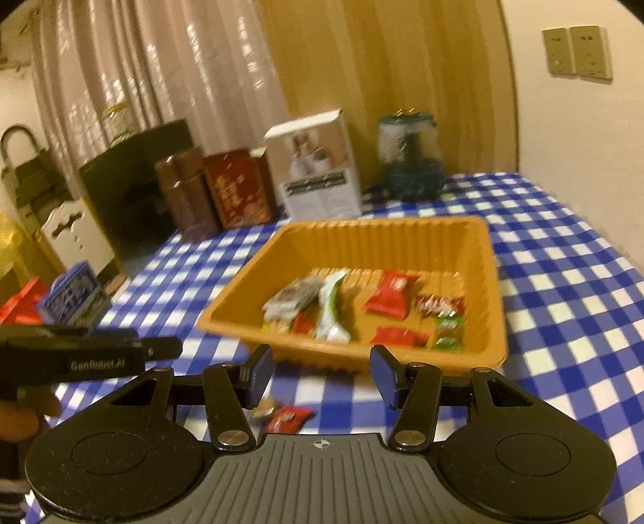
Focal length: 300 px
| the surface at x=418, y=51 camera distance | 45.5 cm |
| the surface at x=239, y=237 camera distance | 58.1 cm |
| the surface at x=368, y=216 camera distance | 52.5 cm |
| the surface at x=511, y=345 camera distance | 24.3 cm |
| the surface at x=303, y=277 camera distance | 41.9 cm |
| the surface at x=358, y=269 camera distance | 40.0 cm |
